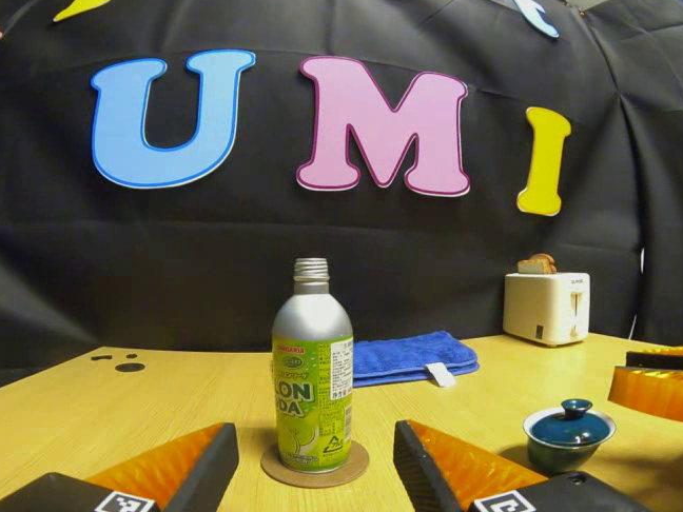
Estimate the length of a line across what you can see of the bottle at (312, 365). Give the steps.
Real size ≈ 5.6 cm
Endpoints: (272, 364), (352, 366)
Size in the image = √((352 - 272)² + (366 - 364)²) = 80 px
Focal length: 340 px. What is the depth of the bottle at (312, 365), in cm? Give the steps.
Depth = focal length · real size / size in the image = 340 · 5.6 / 80 = 23.8 cm
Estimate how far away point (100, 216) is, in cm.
53.5
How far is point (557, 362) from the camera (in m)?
0.473
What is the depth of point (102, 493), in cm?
6.1
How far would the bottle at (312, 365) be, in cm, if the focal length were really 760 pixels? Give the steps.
Depth = focal length · real size / size in the image = 760 · 5.6 / 80 = 53.2 cm
